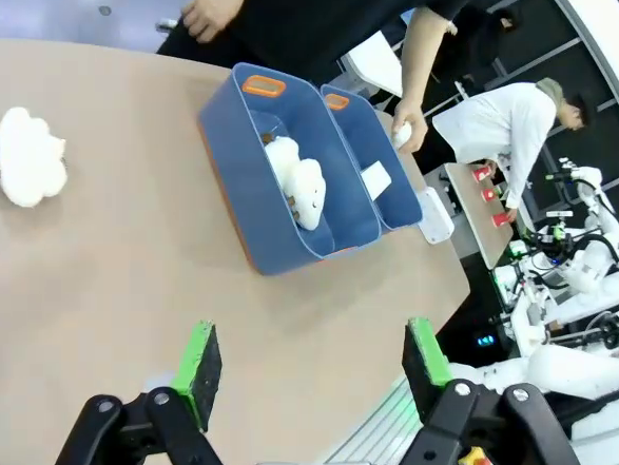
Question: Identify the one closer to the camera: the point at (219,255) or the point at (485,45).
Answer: The point at (219,255).

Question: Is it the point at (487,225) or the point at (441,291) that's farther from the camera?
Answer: The point at (487,225).

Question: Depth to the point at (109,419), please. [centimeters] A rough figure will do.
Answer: About 8 cm.

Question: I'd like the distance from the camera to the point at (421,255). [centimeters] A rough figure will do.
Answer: About 87 cm.

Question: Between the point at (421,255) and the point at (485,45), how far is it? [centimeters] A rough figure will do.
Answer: About 242 cm.

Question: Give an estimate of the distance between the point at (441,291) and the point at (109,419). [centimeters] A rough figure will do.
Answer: About 88 cm.

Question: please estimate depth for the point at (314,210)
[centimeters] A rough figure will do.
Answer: About 53 cm.

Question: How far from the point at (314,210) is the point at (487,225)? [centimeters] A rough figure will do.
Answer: About 166 cm.

